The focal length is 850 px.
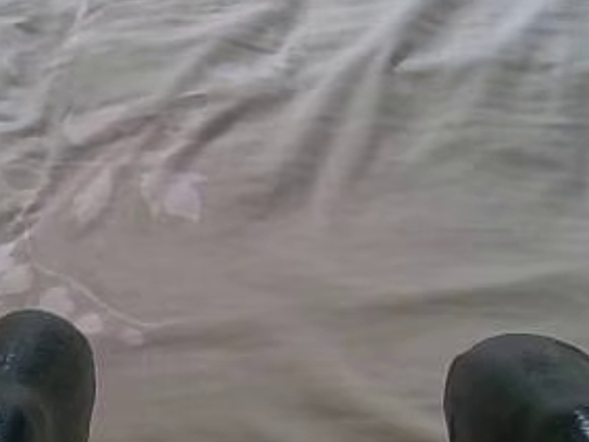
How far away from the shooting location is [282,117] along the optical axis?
1.511 ft

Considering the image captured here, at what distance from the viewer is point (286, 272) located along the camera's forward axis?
1.287ft

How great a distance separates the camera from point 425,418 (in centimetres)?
34.2

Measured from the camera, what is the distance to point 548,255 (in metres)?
0.396

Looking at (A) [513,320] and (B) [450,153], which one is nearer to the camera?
(A) [513,320]

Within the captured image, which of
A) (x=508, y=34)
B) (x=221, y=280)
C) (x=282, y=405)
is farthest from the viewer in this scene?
(x=508, y=34)

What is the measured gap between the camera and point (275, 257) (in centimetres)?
39.8

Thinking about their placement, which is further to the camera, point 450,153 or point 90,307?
point 450,153

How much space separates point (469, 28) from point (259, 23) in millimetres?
121

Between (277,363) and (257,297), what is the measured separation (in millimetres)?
37

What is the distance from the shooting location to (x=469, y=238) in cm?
40.3

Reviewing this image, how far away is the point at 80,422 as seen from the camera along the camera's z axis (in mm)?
92

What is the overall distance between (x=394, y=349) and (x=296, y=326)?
0.044 meters

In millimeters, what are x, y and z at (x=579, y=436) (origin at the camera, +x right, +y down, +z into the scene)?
(24, 18, 72)

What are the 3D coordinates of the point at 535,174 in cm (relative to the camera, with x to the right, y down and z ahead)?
(11.7, -2.2, 42.9)

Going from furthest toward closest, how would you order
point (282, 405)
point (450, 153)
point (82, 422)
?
point (450, 153)
point (282, 405)
point (82, 422)

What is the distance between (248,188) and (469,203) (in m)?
0.108

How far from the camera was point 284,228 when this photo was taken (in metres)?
0.411

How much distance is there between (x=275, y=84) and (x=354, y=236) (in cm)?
11.7

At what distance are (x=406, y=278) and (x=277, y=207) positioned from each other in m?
0.074

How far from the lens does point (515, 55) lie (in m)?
0.487

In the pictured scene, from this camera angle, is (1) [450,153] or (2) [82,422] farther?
(1) [450,153]

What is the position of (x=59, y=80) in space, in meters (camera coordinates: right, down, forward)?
(-0.138, -0.082, 0.489)
